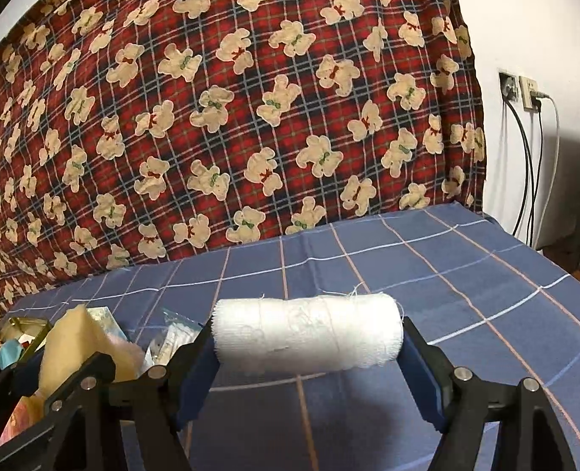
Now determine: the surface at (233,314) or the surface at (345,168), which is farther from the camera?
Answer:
The surface at (345,168)
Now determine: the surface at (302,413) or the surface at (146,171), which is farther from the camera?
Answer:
The surface at (146,171)
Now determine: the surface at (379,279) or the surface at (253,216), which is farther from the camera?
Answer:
The surface at (253,216)
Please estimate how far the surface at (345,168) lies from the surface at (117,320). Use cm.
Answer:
42.0 centimeters
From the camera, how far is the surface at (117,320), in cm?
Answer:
29.1 centimeters
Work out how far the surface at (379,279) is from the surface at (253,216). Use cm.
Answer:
24.3 centimeters
